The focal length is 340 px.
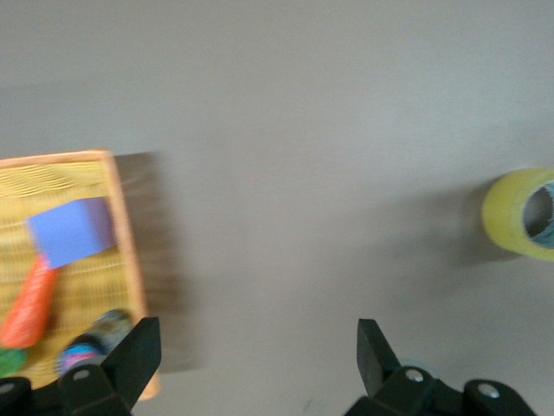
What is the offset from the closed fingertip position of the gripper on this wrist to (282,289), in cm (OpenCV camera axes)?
(1.4, 3.9, 26.9)

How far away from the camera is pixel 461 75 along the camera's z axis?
1.349 ft

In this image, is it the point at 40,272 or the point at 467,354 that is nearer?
the point at 40,272

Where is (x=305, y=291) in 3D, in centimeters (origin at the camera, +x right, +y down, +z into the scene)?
(3.4, 10.3, 43.4)

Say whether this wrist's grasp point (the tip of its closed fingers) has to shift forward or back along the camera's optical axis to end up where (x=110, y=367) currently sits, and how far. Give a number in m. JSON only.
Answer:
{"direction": "back", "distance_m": 0.050}

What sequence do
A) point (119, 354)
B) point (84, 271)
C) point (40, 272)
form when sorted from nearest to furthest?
point (119, 354) → point (40, 272) → point (84, 271)

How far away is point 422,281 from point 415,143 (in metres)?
0.178

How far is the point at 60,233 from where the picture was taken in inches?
13.85

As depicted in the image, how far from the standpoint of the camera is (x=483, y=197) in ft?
1.401

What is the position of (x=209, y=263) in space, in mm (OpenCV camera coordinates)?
(-90, 65, 427)

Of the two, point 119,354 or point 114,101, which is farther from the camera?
point 114,101

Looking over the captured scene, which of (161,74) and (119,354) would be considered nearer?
(119,354)

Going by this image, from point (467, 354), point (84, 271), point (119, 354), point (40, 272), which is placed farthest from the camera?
point (467, 354)

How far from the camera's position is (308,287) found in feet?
1.423

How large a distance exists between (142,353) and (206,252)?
0.969ft

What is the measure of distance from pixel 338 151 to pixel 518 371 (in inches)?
15.14

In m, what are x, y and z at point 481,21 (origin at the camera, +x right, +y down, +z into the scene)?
(0.246, -0.232, 0.406)

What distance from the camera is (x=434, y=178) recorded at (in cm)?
42.3

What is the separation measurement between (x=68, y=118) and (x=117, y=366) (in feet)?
1.290

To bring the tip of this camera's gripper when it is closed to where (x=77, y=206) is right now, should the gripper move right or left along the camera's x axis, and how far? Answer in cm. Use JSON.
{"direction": "left", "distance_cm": 20.2}

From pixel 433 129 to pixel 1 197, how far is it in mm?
540

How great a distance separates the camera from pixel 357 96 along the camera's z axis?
1.349 ft

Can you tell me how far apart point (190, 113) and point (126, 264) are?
191 millimetres

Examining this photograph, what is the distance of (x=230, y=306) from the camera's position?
1.422 ft

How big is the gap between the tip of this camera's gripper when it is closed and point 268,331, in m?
0.290

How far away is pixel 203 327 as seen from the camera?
0.435m

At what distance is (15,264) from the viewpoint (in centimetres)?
42.1
